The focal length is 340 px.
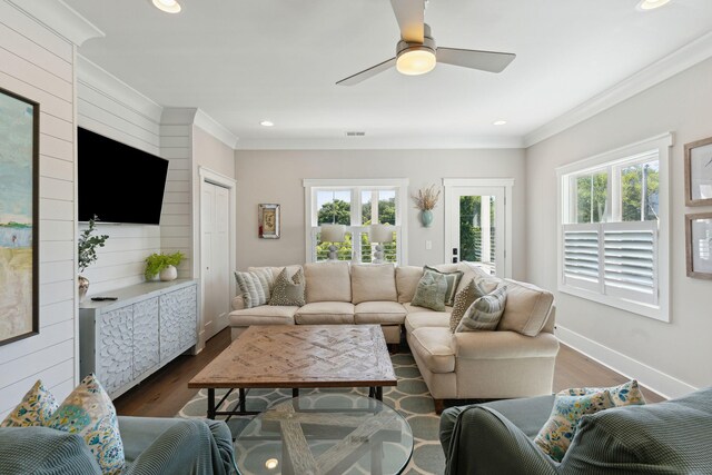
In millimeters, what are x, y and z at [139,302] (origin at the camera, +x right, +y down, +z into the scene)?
(-1762, 526, 2785)

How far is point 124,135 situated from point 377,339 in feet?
9.95

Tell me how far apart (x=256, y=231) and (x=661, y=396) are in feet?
15.6

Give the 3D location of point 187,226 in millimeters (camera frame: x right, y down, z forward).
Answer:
(-1882, -124, 3818)

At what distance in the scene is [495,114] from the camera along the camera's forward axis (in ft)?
13.0

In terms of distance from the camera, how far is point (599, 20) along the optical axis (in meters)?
2.18

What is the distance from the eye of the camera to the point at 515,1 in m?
2.00

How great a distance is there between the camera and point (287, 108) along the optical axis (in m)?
3.74

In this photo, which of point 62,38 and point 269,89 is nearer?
point 62,38

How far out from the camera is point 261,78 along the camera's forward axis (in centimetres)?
301

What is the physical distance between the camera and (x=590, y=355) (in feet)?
11.9

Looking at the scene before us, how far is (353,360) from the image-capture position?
2254 millimetres

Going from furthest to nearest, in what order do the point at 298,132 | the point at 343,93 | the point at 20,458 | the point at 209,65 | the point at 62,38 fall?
the point at 298,132, the point at 343,93, the point at 209,65, the point at 62,38, the point at 20,458

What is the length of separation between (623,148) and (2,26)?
455 centimetres

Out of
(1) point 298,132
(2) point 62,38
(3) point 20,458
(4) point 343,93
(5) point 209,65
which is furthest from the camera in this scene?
(1) point 298,132

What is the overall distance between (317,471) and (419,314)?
2291 millimetres

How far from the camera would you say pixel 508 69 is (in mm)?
2842

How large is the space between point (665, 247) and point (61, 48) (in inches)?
180

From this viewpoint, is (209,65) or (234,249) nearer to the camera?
(209,65)

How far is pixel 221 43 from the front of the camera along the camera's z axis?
8.05ft

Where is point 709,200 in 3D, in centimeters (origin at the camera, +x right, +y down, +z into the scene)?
(249, -26, 241)

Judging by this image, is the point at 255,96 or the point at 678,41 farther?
the point at 255,96

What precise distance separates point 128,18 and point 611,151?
4.12 m
